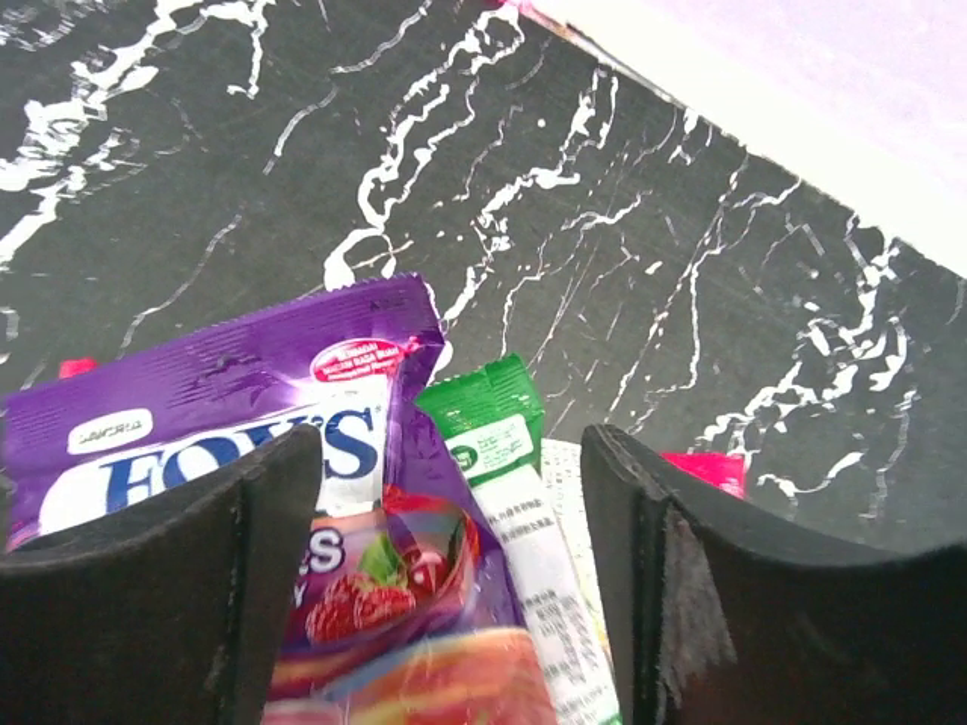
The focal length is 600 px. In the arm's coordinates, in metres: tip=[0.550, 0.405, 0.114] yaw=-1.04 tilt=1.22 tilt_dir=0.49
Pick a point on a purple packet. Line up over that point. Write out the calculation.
Purple packet: pixel (101, 438)
Spot straight below the gripper: (449, 442)
Gap right in the picture: about -0.096 m
Gap up in the picture: about 0.003 m
Picture right, in the arm's axes = (cos(yaw), sin(yaw)) = (cos(-1.04), sin(-1.04)) = (0.506, -0.862)
Picture up, in the arm's axes = (-sin(yaw), cos(yaw)) = (0.862, 0.506)
Move = gap right * picture right + gap up * picture up = -0.096 * (0.506, -0.862) + 0.003 * (0.862, 0.506) = (-0.046, 0.084) m
Target = tip + move = (0.550, 0.405) + (-0.046, 0.084) = (0.504, 0.489) m
Distance to move = sqrt((-0.046)^2 + 0.084^2) = 0.096 m
Lined up already (within 0.02 m)? 0.096 >= 0.02, so no
